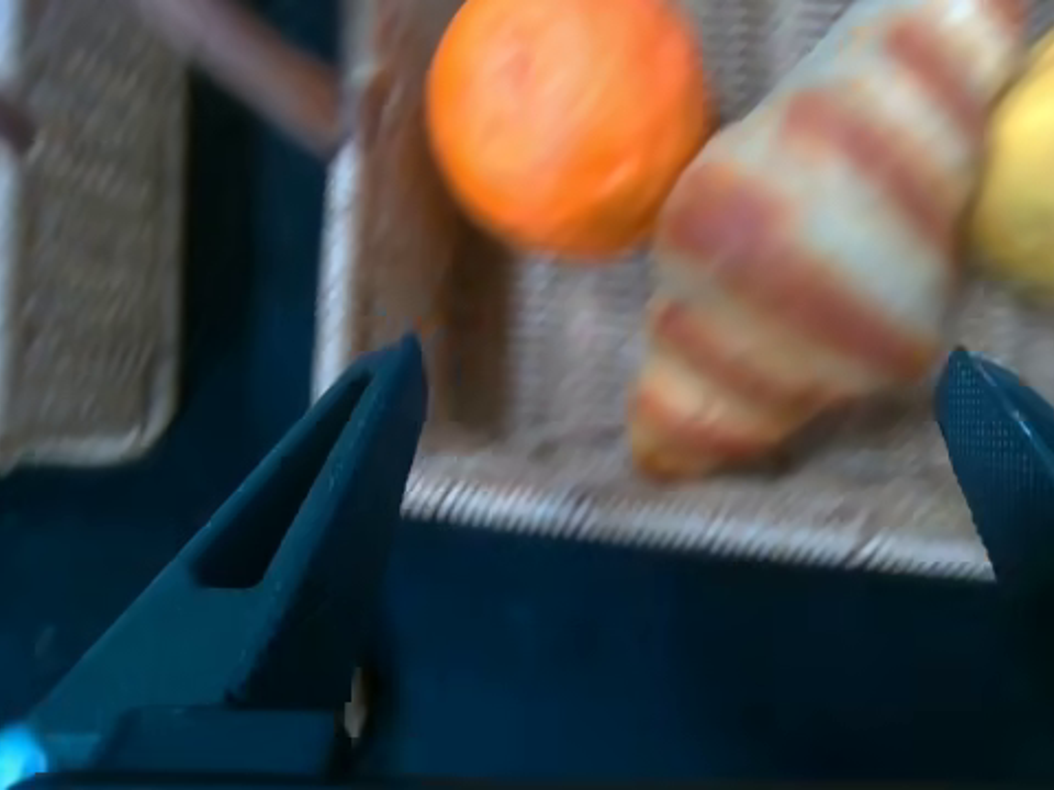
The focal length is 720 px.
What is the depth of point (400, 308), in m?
0.20
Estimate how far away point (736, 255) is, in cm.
16.1
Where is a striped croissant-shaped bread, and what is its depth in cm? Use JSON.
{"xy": [804, 249], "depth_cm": 15.8}
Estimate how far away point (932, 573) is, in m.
0.23
